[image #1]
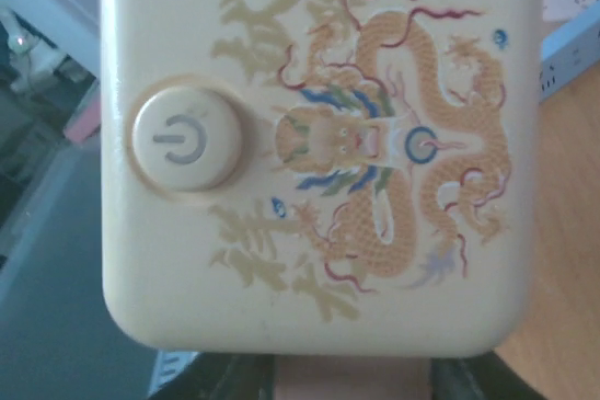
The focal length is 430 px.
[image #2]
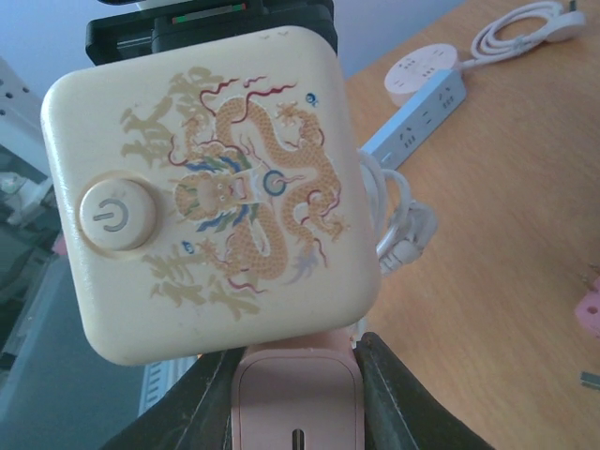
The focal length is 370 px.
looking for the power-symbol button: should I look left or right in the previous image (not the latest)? Left.
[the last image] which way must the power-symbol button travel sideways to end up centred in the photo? Right.
